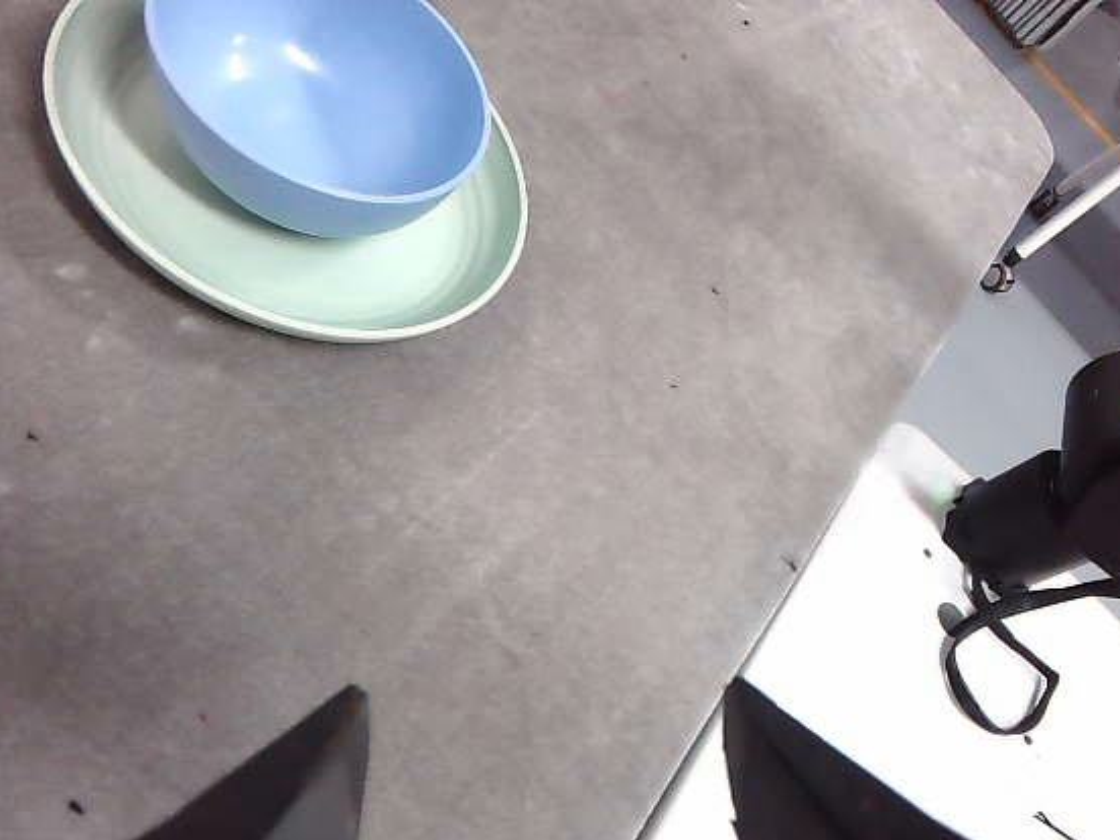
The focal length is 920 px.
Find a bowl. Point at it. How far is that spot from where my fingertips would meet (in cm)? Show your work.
Where the fingertips would meet: at (556, 709), depth ~ 12.3 cm
Bowl: at (333, 112), depth ~ 42.0 cm
Forward = object depth - fingertip depth = 42.0 - 12.3 = 29.7 cm
Right of the fingertips ~ -9.8 cm
Down from the fingertips ~ -20.0 cm
Distance = sqrt(forward**2 + right**2 + down**2) = sqrt(29.7**2 + (-9.8)**2 + (-20.0)**2) = 37.1 cm
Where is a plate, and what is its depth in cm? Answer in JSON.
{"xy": [404, 283], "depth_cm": 40.6}
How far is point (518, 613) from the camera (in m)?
0.369
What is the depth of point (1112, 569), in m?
0.434
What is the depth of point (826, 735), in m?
0.417
